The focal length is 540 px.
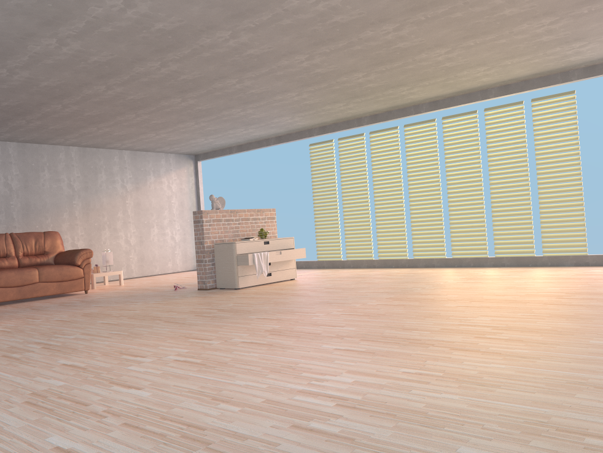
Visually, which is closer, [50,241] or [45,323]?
[45,323]

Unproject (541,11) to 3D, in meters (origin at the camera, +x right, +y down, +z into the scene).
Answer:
(2.11, -1.89, 4.79)

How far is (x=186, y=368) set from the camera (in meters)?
2.97

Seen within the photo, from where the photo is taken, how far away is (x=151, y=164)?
10910 millimetres

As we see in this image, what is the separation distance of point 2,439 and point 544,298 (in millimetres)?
3995

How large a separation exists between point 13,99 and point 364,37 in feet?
13.7

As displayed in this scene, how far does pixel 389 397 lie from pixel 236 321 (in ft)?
7.91

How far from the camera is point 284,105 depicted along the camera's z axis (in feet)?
25.1

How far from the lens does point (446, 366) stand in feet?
8.65

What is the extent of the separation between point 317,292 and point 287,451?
433 cm

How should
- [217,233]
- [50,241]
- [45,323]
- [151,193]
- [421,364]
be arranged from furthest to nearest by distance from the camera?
1. [151,193]
2. [50,241]
3. [217,233]
4. [45,323]
5. [421,364]

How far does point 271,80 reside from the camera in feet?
20.9

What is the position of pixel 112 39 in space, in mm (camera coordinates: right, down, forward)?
(-1635, -1622, 4704)

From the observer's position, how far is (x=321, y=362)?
288 centimetres

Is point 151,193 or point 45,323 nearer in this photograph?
point 45,323

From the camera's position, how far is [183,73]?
583cm

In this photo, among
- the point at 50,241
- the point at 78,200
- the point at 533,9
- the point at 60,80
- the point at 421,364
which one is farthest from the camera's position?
the point at 78,200

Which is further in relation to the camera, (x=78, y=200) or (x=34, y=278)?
(x=78, y=200)

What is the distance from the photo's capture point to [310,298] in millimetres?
5588

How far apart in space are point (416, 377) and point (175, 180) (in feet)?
31.3

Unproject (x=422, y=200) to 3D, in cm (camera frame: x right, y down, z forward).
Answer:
(184, -40, 831)

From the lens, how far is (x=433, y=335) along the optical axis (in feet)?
11.1

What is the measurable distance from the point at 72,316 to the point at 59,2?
300cm
